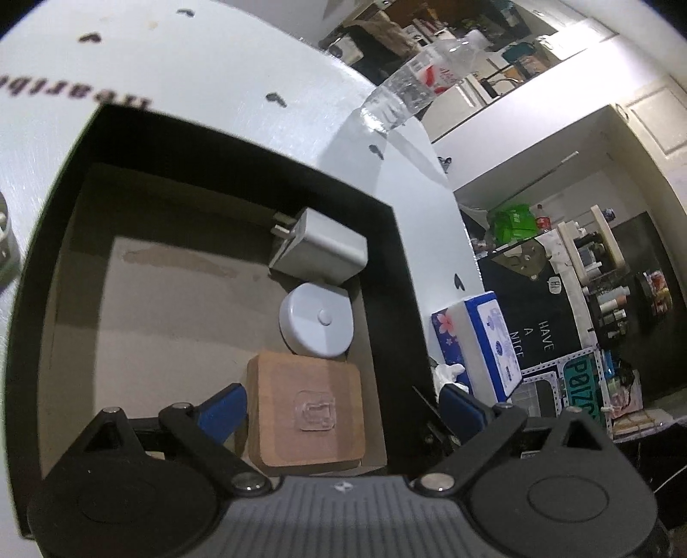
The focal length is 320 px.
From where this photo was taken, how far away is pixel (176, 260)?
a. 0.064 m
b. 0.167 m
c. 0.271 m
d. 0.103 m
b

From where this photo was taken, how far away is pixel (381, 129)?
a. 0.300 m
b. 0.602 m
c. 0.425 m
c

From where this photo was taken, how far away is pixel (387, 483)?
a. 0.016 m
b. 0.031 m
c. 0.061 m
c

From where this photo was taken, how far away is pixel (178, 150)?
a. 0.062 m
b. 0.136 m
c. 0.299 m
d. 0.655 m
b

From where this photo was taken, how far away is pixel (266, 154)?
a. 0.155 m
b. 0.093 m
a

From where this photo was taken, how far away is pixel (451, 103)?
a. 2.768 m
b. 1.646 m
b

